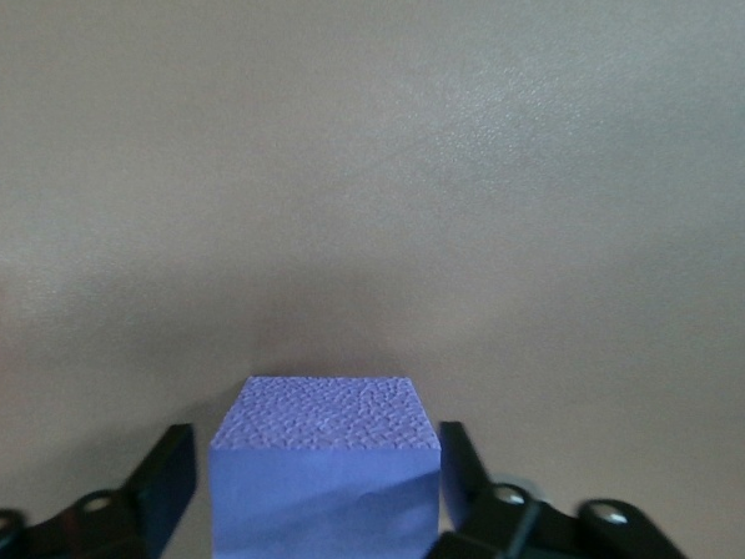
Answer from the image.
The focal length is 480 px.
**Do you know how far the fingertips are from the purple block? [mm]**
41

